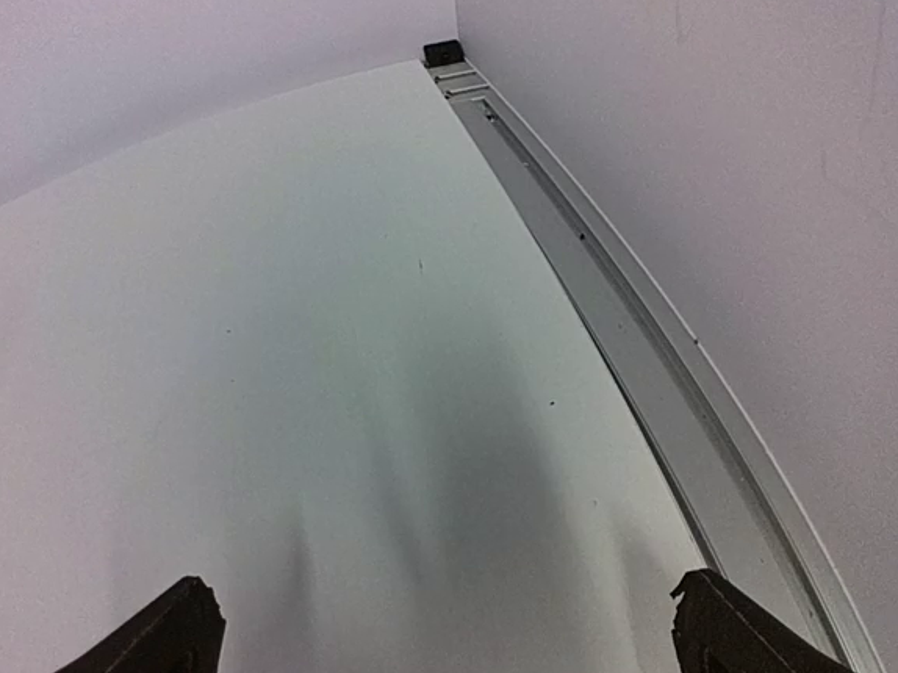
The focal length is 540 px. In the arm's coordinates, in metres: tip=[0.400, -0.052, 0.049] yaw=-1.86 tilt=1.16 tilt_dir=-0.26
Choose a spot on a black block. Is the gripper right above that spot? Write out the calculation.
Black block: pixel (441, 53)
Going straight down, the gripper lands at: (465, 650)
Offset right in the image ≈ -0.003 m
Offset up in the image ≈ 0.406 m
Image right, in the arm's axes = (cos(yaw), sin(yaw)) = (cos(-1.86), sin(-1.86)) = (-0.285, -0.958)
Image up, in the arm's axes = (-sin(yaw), cos(yaw)) = (0.958, -0.285)
Move = offset right × image right + offset up × image up = -0.003 × (-0.285, -0.958) + 0.406 × (0.958, -0.285) = (0.390, -0.113) m
Target = tip + move = (0.400, -0.052) + (0.390, -0.113) = (0.790, -0.165) m
Distance to move = √(0.390² + (-0.113)²) = 0.406 m
Lined up (within 0.02 m)? 0.406 ≥ 0.02, so no
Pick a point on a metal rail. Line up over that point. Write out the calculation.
Metal rail: pixel (650, 387)
Going straight down, the gripper lands at: (465, 650)
Offset right in the image ≈ 0.071 m
Offset up in the image ≈ 0.087 m
Image right, in the arm's axes = (cos(yaw), sin(yaw)) = (cos(-1.86), sin(-1.86)) = (-0.285, -0.958)
Image up, in the arm's axes = (-sin(yaw), cos(yaw)) = (0.958, -0.285)
Move = offset right × image right + offset up × image up = 0.071 × (-0.285, -0.958) + 0.087 × (0.958, -0.285) = (0.063, -0.093) m
Target = tip + move = (0.400, -0.052) + (0.063, -0.093) = (0.463, -0.145) m
Distance to move = √(0.063² + (-0.093)²) = 0.112 m
Lined up before moving (within 0.02 m)? 0.112 ≥ 0.02, so no
